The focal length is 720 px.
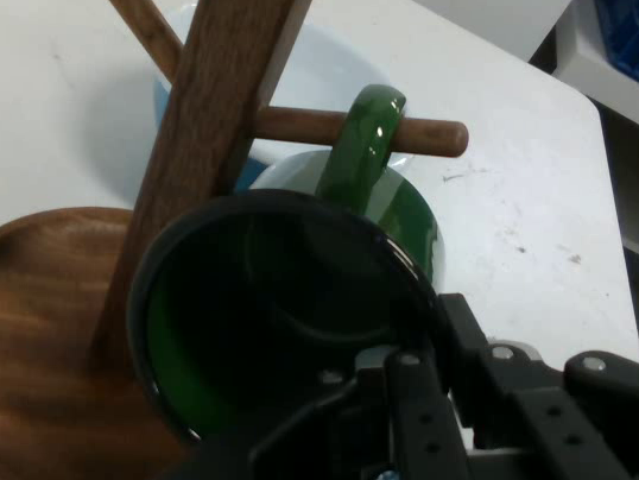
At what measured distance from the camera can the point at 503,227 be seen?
1.602 ft

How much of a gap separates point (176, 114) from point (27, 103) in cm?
20.6

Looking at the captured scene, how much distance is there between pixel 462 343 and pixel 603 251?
1.307 ft

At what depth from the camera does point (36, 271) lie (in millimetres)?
291

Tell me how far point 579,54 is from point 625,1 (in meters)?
0.168

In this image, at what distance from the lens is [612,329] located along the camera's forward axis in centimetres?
45.8

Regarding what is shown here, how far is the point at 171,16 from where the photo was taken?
1.196ft

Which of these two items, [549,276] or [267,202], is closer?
[267,202]

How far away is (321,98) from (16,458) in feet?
0.863

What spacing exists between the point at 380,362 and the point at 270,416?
0.032 metres

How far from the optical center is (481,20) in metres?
1.049

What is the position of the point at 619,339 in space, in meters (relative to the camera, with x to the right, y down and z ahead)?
(0.188, 0.062, 0.454)

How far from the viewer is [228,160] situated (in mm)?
211

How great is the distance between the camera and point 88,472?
246 millimetres

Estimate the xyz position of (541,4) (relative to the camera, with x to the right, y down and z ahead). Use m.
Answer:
(0.313, -0.333, 1.032)

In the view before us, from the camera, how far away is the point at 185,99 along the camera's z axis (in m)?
0.201

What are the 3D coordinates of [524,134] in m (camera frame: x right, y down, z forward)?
(0.168, -0.087, 0.597)

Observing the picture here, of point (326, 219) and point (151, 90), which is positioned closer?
point (326, 219)

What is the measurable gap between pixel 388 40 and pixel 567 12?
73.8cm

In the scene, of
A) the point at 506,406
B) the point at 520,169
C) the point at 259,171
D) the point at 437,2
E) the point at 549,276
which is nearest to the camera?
the point at 506,406

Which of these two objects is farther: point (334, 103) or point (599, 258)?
point (599, 258)

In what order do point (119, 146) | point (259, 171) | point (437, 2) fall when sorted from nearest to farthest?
point (259, 171) → point (119, 146) → point (437, 2)

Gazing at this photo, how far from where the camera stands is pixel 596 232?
1.756 feet
